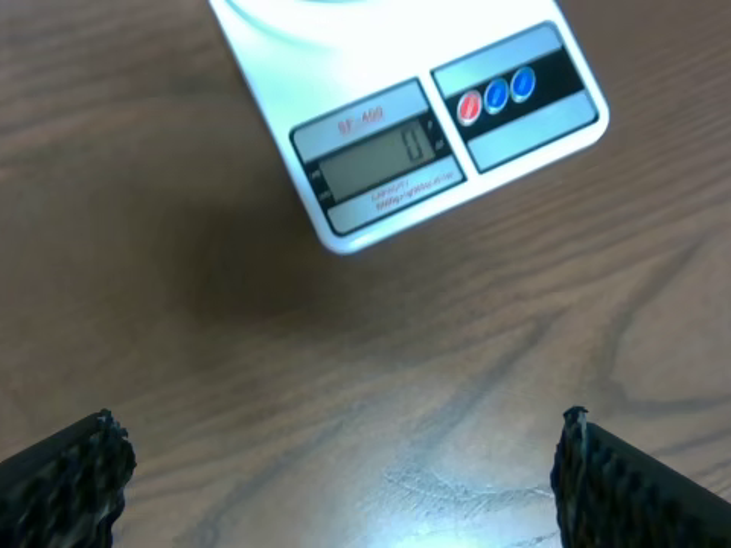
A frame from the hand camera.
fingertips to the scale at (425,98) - 18.4 cm
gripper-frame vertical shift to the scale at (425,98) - up 4.4 cm
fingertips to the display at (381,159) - 16.0 cm
